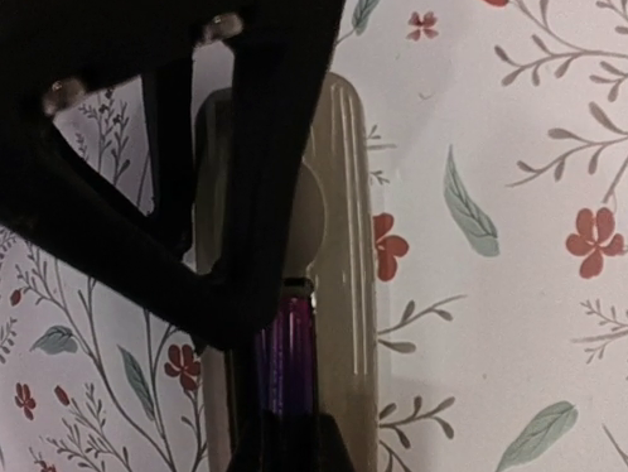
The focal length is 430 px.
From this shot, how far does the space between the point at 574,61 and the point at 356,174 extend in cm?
7.7

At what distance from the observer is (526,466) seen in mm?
104

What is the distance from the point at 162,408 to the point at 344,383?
0.242ft

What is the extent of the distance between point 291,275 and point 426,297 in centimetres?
3.9

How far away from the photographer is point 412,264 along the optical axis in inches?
4.59

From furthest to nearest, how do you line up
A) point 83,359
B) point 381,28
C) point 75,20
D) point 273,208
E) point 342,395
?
point 83,359, point 381,28, point 342,395, point 273,208, point 75,20

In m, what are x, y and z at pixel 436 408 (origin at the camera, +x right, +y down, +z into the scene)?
(0.035, 0.049, 0.112)

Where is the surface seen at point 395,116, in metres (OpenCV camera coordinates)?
(0.024, -0.034, 0.120)

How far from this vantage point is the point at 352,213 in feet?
0.341

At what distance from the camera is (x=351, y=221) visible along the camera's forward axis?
0.341ft

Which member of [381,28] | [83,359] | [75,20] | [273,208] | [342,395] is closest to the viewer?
[75,20]

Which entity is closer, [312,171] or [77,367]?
[312,171]

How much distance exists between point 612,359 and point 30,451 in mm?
233

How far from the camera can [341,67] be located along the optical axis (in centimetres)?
12.5

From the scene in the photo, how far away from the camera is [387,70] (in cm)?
12.1

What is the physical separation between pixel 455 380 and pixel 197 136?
0.101 m

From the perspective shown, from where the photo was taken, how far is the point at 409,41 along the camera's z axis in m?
0.119

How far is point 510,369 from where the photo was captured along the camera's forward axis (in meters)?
0.108

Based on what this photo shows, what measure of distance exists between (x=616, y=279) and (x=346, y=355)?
0.258ft

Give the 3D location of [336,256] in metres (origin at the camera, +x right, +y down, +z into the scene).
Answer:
(0.005, 0.005, 0.103)

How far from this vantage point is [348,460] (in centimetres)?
7.5

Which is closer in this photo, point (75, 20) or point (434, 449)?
point (75, 20)

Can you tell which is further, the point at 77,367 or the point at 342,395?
the point at 77,367
